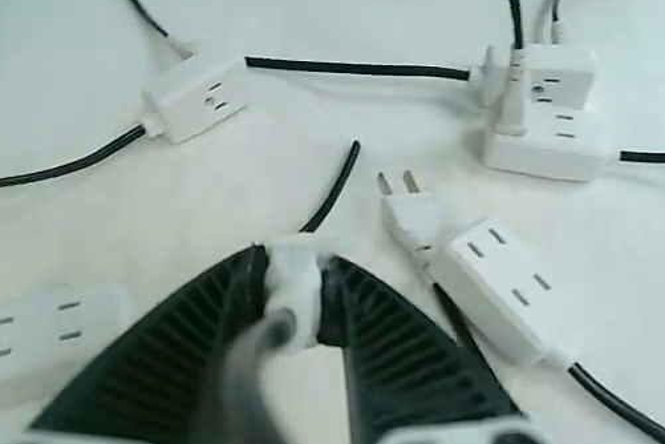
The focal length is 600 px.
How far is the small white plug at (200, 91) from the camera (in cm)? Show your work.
Actual span ≈ 5.4 cm
Endpoints: (144, 125), (244, 65)
Span in the image = √((244 - 144)² + (125 - 65)²) = 117 px
Distance from the camera = focal length · actual span / span in the image = 600 · 5.4 / 117 = 27.7 cm
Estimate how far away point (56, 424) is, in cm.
8.0
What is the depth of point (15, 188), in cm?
26.5
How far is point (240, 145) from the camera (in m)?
0.283
